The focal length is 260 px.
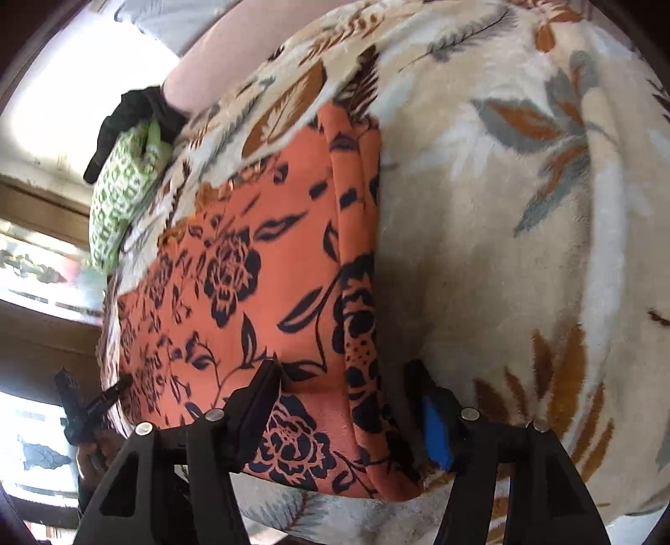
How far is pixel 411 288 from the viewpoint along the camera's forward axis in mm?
127

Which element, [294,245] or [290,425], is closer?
[290,425]

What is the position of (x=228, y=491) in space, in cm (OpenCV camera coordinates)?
(-2.7, 4.8, 4.6)

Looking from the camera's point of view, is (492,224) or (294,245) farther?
(294,245)

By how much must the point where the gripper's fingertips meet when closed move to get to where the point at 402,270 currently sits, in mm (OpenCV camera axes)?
(32, -50, 3)

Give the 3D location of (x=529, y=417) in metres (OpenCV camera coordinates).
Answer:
(0.084, 0.054, 0.081)

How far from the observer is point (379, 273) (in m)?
0.14

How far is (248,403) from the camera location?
0.279ft

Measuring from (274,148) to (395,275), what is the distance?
0.22 metres

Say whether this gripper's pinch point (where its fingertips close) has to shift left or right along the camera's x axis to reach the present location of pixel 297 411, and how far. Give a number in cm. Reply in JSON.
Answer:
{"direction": "left", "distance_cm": 2.2}

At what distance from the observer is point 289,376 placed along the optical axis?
0.12 m

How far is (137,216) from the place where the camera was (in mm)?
562

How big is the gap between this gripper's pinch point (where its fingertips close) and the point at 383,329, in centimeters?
2.9

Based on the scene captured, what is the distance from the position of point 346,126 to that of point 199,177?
34.4 centimetres

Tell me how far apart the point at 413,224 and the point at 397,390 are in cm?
8.9

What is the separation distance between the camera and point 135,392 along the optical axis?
0.914 ft

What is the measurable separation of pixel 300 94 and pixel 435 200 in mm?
262

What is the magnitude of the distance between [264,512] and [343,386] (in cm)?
15.8

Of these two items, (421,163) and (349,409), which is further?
(421,163)

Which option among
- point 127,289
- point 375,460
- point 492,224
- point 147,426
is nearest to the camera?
point 147,426

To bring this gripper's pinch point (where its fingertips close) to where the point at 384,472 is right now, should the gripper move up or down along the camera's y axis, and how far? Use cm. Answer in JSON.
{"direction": "down", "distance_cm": 3.4}

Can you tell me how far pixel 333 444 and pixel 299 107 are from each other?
1.086 ft

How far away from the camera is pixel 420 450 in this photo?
10.6 cm

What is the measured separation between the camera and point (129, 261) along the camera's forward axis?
549mm

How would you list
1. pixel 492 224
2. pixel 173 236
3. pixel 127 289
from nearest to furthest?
1. pixel 492 224
2. pixel 173 236
3. pixel 127 289

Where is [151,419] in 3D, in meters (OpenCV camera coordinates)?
(-0.235, 0.155, 0.232)

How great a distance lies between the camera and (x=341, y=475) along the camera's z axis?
98 mm
